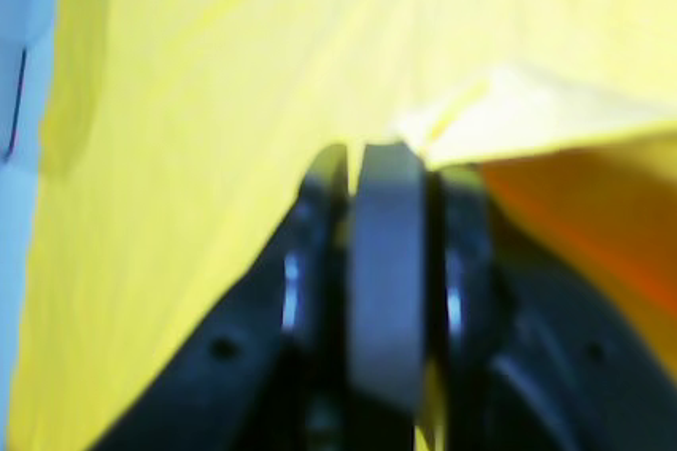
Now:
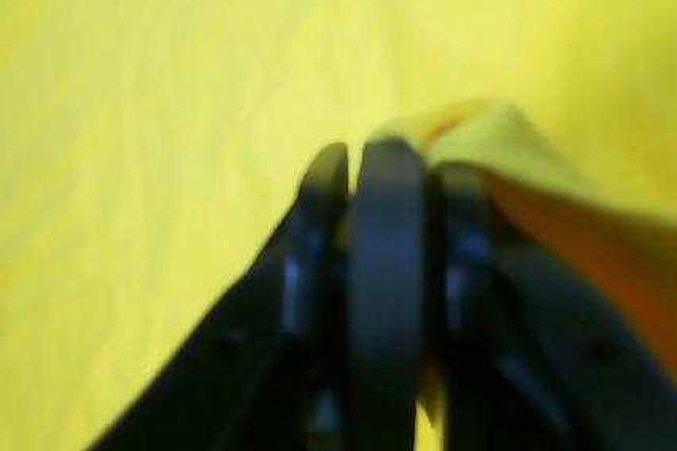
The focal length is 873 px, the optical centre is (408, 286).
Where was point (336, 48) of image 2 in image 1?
out of view
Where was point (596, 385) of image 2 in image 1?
on the gripper
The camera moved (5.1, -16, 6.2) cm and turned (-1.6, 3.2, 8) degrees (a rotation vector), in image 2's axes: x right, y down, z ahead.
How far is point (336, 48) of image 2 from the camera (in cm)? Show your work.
Same point in image 1: out of view, so can't triangulate
Depth ≈ 25.0 cm
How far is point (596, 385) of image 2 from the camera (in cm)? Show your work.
Same point in image 1: it moves with the camera, so can't triangulate
Depth ≈ 7.8 cm
